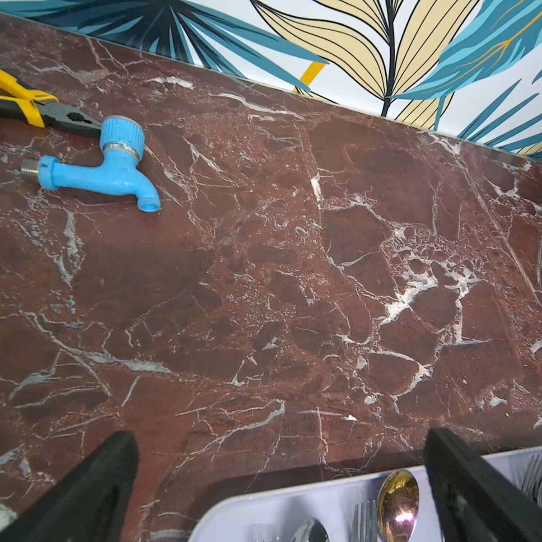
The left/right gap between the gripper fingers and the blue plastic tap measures fifteen centimetres to the left.
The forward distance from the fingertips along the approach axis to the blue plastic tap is twenty-two centimetres.
